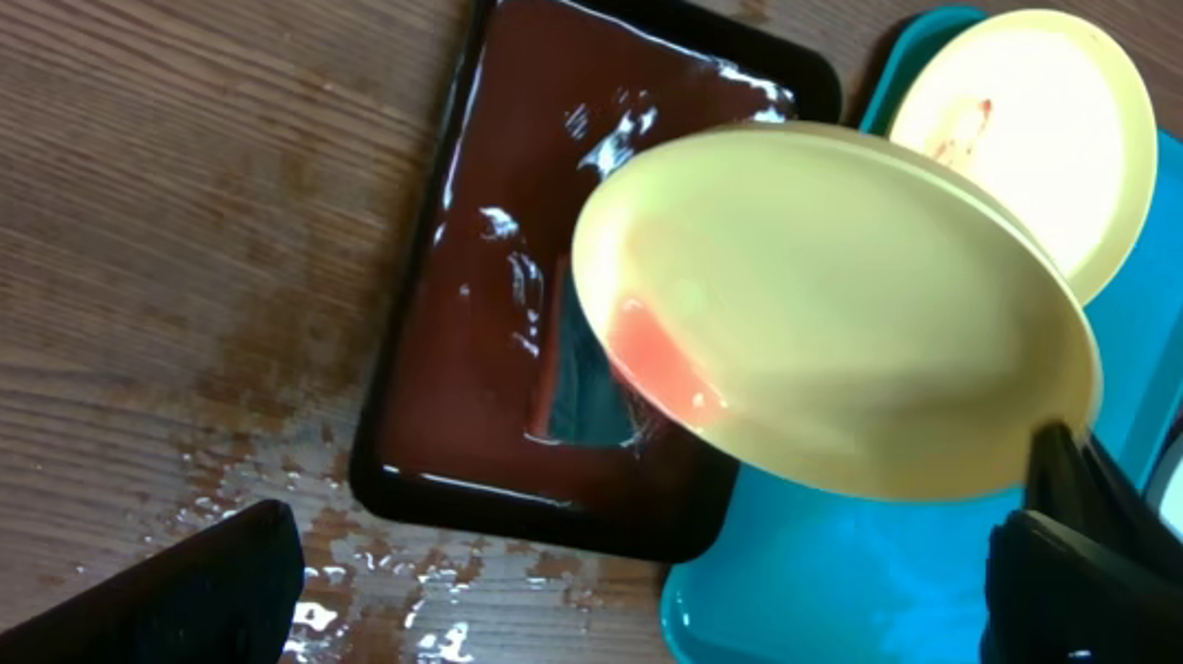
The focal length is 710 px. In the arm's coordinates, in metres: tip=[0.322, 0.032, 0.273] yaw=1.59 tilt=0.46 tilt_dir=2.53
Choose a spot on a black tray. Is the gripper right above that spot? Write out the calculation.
Black tray: pixel (494, 288)
Where the gripper would land: (491, 306)
Gap right in the picture ~ 0.001 m
Gap up in the picture ~ 0.010 m
Picture right, in the arm's axes = (cos(yaw), sin(yaw)) = (cos(1.59), sin(1.59)) = (-0.019, 1.000)
Picture up, in the arm's axes = (-sin(yaw), cos(yaw)) = (-1.000, -0.019)
Move = gap right * picture right + gap up * picture up = 0.001 * (-0.019, 1.000) + 0.010 * (-1.000, -0.019) = (-0.010, 0.001) m
New position = tip + move = (0.322, 0.032) + (-0.010, 0.001) = (0.312, 0.033) m
Length of the move = sqrt((-0.010)**2 + 0.001**2) = 0.010 m
Lined up (within 0.02 m)? 0.010 < 0.02, so yes
